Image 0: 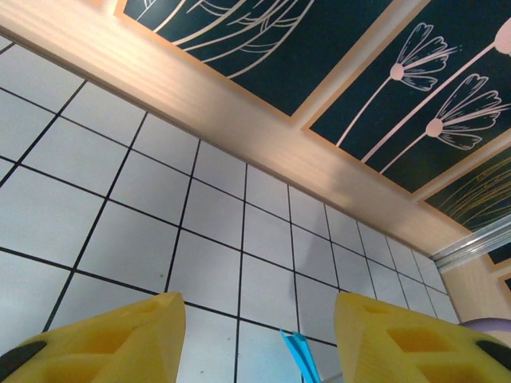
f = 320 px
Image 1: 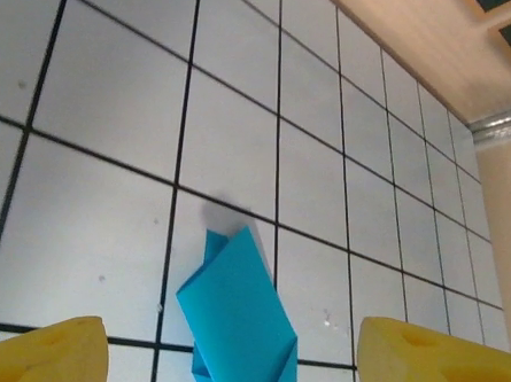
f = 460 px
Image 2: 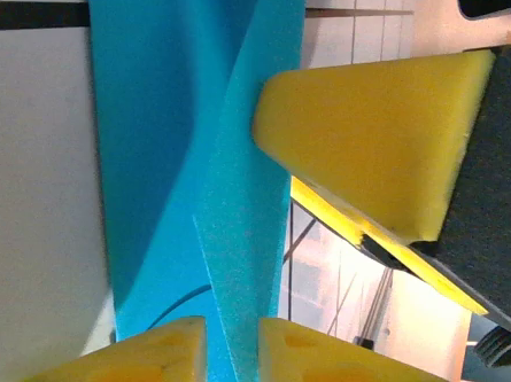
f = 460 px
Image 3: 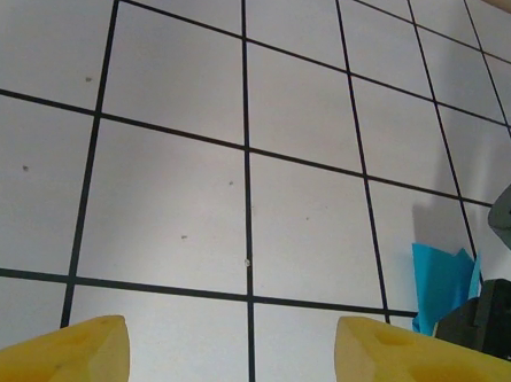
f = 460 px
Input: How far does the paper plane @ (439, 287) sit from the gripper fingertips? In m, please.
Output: Estimated at 0.279 m.
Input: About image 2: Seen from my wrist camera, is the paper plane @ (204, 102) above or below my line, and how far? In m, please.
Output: Move 0.039 m up.
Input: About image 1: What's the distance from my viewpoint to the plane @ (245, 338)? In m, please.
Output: Roughly 0.295 m.
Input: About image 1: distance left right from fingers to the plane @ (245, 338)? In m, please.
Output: Just about 0.011 m right.
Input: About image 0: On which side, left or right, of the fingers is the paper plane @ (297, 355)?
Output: right
